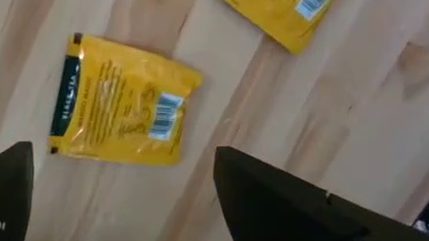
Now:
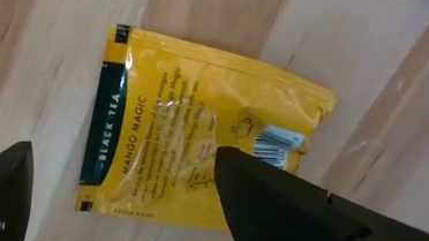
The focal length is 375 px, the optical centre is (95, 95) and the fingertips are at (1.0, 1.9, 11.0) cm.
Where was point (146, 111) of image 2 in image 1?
[92, 86]
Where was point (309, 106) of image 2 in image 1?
[186, 80]
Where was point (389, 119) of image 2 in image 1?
[240, 101]
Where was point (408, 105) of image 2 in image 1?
[251, 96]
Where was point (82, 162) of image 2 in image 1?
[52, 121]
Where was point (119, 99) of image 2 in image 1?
[75, 79]
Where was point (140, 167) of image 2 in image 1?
[88, 122]
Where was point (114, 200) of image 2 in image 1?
[72, 145]
